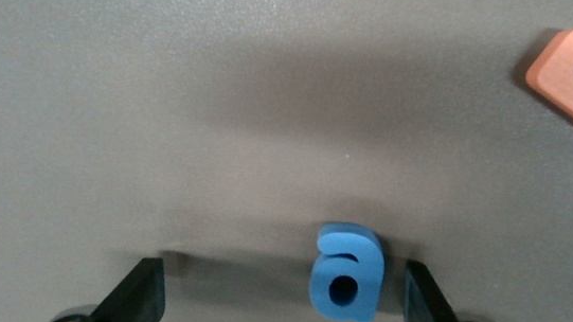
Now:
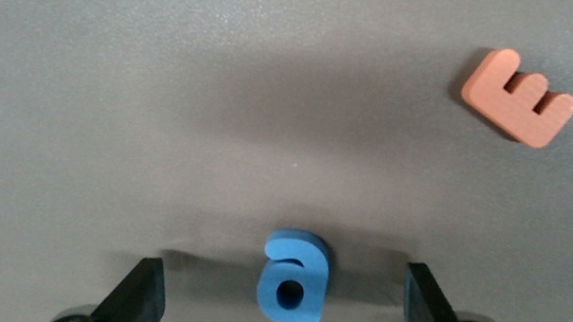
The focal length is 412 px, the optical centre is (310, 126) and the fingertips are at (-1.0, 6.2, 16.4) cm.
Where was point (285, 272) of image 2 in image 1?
[338, 267]
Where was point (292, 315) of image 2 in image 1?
[346, 311]
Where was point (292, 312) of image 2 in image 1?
[346, 309]
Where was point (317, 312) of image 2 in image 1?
[371, 309]
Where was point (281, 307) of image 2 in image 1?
[334, 304]
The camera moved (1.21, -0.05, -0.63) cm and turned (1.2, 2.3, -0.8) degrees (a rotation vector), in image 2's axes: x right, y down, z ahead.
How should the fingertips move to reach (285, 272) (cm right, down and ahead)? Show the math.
In image 1: (338, 267)
Lens distortion: small
With the camera's turn undone = (338, 267) rotated by (-1.2, -2.3, 0.8) degrees = (320, 277)
Parallax in x = 320 - 285 = 35 px
Pixels from centre = 320 - 310 = 10 px
Depth = (focal length * move right - pixels from centre * move ahead) / parallax = (412 * 1.21 - 10 * (-0.63)) / 35 = (498.52 - (-6.3)) / 35 = 504.82 / 35 = 14.4 cm
Right of the camera = (x - centre x) * depth / focal length = (285 - 310) * 14.4 / 412 = -0.9 cm
Down from the camera = (y - centre y) * depth / focal length = (272 - 126) * 14.4 / 412 = 5.1 cm
From the fingertips = (right, down, depth) - fingertips = (-0.9, 5.1, 14.4) - (-1.0, 6.2, 16.4) = (0.1, -1.1, -2.0) cm
Would the fingertips close on that exact spot? maybe
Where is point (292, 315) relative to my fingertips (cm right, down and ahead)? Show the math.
In image 1: (346, 311)
Lens distortion: small
With the camera's turn undone = (346, 311) rotated by (-1.2, -2.3, 0.8) degrees = (327, 321)
Parallax in x = 327 - 292 = 35 px
Pixels from centre = 327 - 310 = 17 px
Depth = (focal length * move right - pixels from centre * move ahead) / parallax = (412 * 1.21 - 17 * (-0.63)) / 35 = (498.52 - (-10.71)) / 35 = 509.23 / 35 = 14.5 cm
Right of the camera = (x - centre x) * depth / focal length = (292 - 310) * 14.5 / 412 = -0.6 cm
Down from the camera = (y - centre y) * depth / focal length = (315 - 126) * 14.5 / 412 = 6.7 cm
From the fingertips = (right, down, depth) - fingertips = (-0.6, 6.7, 14.5) - (-1.0, 6.2, 16.4) = (0.4, 0.5, -1.9) cm
Would the fingertips close on that exact spot? yes
